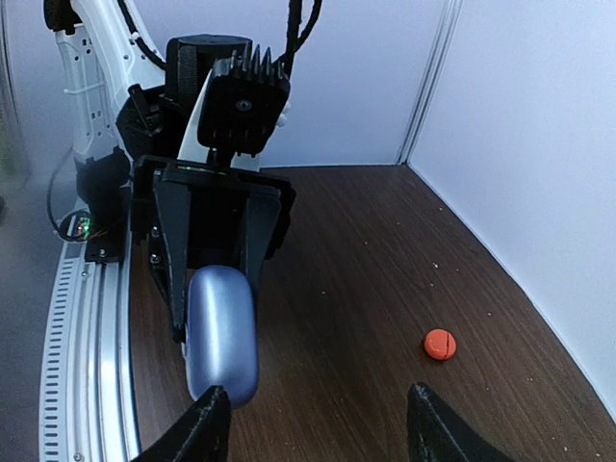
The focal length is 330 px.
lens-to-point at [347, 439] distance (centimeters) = 32.6
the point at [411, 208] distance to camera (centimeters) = 72.8
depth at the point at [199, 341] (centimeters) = 11.5
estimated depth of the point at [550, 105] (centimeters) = 50.1
